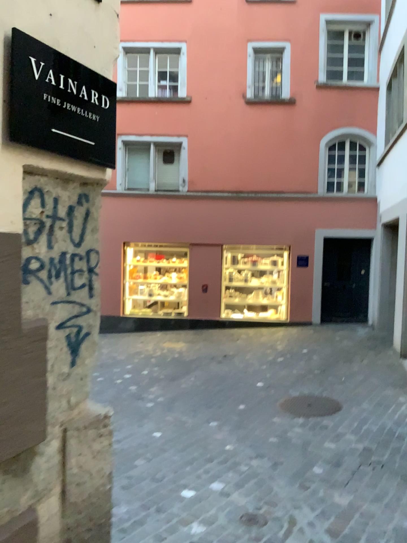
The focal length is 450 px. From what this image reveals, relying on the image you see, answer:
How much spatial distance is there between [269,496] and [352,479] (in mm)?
732

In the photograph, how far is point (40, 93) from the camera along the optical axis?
171 cm

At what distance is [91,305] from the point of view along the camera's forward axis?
2178 mm

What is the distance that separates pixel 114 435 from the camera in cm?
440

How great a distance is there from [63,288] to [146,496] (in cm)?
187

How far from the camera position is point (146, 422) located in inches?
188

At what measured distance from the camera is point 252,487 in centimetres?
332

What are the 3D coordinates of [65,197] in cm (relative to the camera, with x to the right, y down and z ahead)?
(-60, -30, 199)

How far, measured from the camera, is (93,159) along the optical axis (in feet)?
6.58

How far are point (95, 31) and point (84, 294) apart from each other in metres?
1.19

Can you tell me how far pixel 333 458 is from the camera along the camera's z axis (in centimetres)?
386

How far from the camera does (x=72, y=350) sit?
2082 millimetres

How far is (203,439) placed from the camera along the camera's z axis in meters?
4.28

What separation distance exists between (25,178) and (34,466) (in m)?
1.18

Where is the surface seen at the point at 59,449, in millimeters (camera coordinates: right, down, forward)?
(-634, 815, 2004)

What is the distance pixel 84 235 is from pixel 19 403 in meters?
0.77

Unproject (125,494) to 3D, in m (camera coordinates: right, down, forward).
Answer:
(-0.54, 1.59, 3.15)
